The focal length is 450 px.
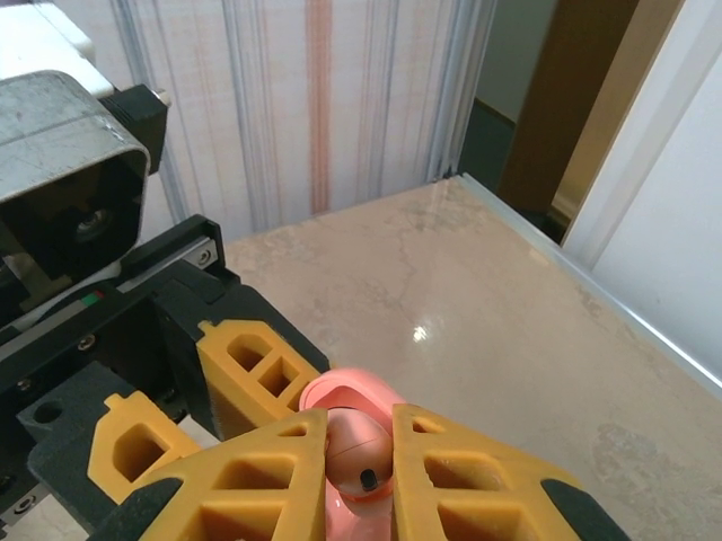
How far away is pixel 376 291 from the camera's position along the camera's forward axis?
0.59 meters

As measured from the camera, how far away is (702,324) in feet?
1.93

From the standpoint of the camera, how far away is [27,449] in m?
0.12

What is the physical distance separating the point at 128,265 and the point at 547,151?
5.762ft

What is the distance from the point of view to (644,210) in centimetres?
61.5

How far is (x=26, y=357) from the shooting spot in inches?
4.38

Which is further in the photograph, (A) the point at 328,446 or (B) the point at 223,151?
(B) the point at 223,151

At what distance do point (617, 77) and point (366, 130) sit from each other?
1.178 ft

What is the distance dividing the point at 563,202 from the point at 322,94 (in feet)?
1.39

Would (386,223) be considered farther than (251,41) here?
Yes

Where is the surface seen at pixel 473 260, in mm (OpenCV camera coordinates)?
(166, -10, 642)

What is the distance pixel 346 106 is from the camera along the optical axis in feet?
2.21

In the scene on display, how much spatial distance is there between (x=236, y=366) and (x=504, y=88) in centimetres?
299.1

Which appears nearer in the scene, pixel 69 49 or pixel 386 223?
pixel 69 49

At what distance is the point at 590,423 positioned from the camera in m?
0.47

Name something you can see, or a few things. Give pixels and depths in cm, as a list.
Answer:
- open lid [351,392]: 10.6 cm

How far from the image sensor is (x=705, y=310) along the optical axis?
0.58m

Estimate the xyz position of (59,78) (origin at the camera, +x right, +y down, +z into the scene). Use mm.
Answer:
(-57, -36, 83)
